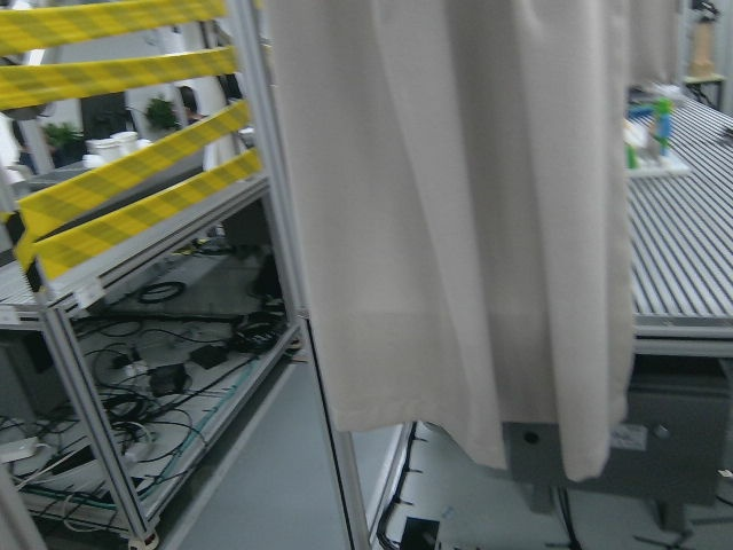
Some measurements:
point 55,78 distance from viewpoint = 48.5 inches
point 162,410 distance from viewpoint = 75.3 inches
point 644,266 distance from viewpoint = 40.2 inches
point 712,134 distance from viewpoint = 75.0 inches
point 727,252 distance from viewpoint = 40.5 inches
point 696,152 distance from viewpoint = 67.3 inches
